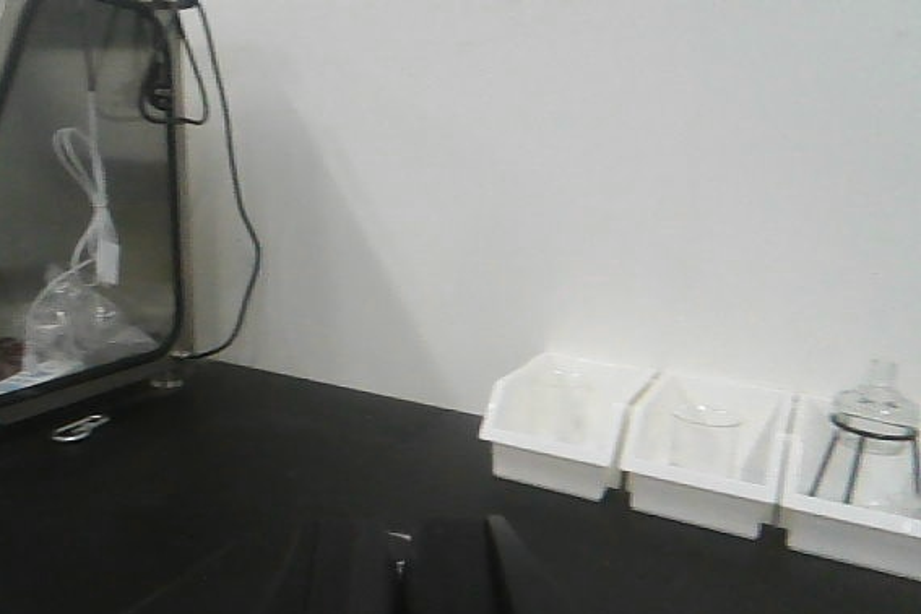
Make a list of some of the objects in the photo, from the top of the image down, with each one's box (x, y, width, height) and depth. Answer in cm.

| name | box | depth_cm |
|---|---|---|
| clear plastic bag | [23, 270, 135, 104] | 108.5 |
| white plastic tray | [479, 352, 176, 148] | 105.9 |
| white plastic tray | [622, 372, 171, 166] | 83.2 |
| white plastic tray | [780, 396, 141, 184] | 79.6 |
| clear glass beaker | [669, 403, 72, 75] | 86.9 |

